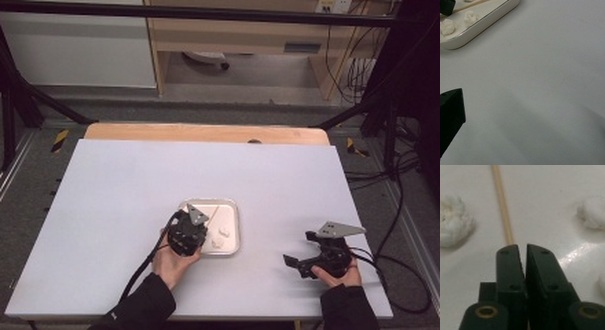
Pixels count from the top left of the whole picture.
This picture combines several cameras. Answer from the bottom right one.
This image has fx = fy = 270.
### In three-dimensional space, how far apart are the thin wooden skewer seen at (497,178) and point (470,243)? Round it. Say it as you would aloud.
Four centimetres.

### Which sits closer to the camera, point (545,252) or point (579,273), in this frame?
Point (545,252).

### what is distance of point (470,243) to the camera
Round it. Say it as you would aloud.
Twelve centimetres.

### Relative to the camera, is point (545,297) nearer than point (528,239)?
Yes.

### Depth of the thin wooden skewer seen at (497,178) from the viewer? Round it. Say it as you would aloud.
Fourteen centimetres.

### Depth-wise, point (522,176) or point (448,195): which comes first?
Point (448,195).

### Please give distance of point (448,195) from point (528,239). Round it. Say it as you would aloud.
Four centimetres.

